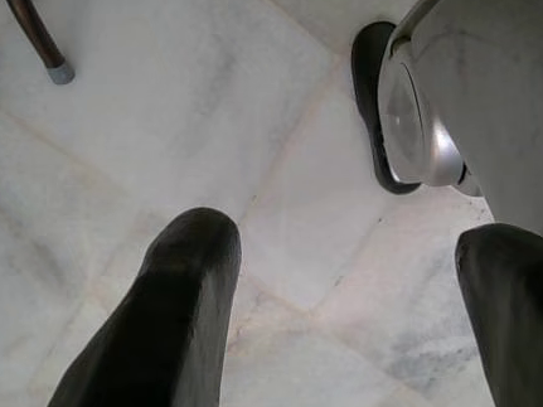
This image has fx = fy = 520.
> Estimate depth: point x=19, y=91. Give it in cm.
60.4 cm
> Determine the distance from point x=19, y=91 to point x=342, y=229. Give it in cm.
39.8 cm
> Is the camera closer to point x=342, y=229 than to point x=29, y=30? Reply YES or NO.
NO
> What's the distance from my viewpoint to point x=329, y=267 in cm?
62.7 cm
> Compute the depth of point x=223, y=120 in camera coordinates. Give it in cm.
59.1 cm
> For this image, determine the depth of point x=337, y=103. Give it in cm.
57.2 cm
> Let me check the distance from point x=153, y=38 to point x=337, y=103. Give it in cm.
21.2 cm
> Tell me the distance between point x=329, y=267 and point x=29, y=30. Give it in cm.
40.7 cm
